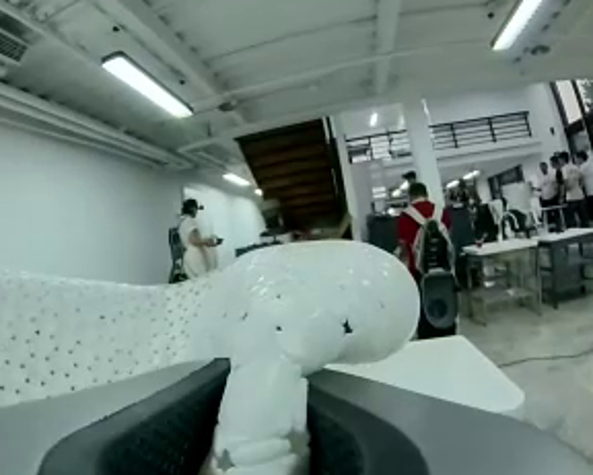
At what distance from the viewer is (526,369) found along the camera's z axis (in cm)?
193.0

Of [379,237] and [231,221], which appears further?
[231,221]

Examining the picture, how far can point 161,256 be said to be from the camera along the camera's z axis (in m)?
4.087

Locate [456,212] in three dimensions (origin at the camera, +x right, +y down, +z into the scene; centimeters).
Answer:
(186.7, -25.7, 350.3)

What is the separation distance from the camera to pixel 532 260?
3063 mm

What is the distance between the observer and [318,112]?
3430 mm

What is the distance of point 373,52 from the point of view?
2.673 metres

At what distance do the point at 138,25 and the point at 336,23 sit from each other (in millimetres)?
1526

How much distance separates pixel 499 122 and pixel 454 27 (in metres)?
4.228

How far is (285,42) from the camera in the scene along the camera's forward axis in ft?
7.670

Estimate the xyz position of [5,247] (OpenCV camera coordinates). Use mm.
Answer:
(-2310, 147, 1882)

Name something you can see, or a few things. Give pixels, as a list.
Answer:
- mat [40, 325]

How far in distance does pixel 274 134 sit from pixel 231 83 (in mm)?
1228

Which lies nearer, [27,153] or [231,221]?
[27,153]

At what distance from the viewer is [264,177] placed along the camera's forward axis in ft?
15.078

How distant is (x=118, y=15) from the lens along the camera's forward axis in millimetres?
1378

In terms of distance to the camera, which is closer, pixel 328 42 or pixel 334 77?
pixel 328 42

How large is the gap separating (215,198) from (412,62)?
3.959 meters
